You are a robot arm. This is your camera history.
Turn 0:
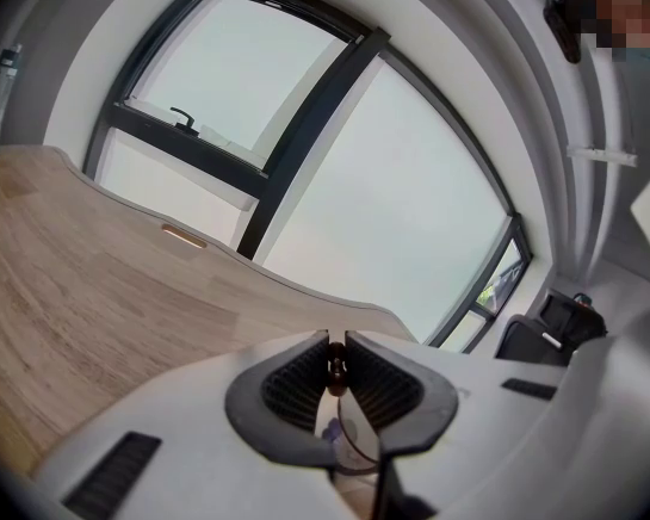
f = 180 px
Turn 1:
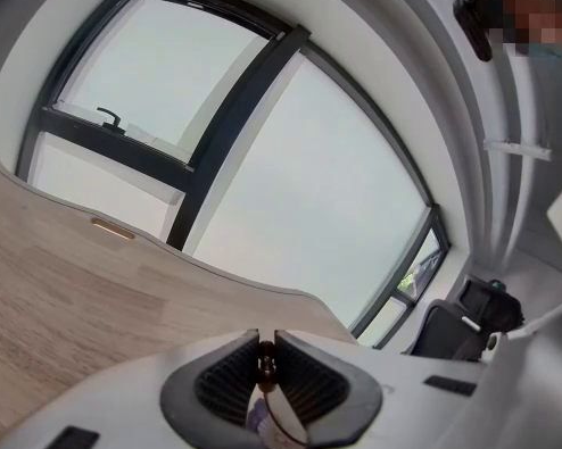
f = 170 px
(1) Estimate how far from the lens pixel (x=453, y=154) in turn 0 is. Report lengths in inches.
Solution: about 31.4 inches
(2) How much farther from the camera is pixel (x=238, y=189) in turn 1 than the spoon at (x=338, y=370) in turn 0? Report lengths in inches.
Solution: 26.7 inches
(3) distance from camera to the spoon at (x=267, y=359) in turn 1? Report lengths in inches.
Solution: about 3.3 inches
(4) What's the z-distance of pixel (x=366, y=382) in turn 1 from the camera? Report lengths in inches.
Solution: about 1.6 inches
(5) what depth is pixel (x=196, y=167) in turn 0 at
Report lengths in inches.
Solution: about 22.7 inches
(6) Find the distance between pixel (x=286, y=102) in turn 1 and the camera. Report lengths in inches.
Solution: about 29.5 inches
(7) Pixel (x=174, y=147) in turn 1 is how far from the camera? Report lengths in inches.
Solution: about 24.7 inches
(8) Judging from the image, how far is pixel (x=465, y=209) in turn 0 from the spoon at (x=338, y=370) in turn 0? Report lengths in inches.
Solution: about 52.0 inches
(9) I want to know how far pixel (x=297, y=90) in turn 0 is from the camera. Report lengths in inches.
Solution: about 21.9 inches
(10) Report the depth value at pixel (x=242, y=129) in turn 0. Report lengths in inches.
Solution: about 23.4 inches
